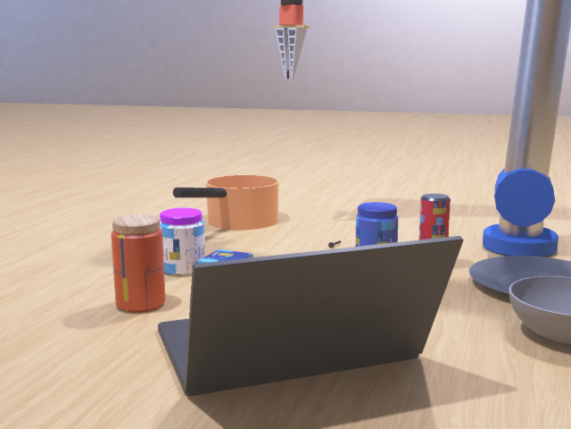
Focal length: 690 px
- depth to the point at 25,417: 76.7 centimeters
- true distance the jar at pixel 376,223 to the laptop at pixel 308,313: 50.1 centimeters
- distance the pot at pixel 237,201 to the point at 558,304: 73.4 centimeters
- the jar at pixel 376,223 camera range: 125.8 centimeters
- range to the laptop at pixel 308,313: 78.7 centimeters
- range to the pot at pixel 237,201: 153.3 centimeters
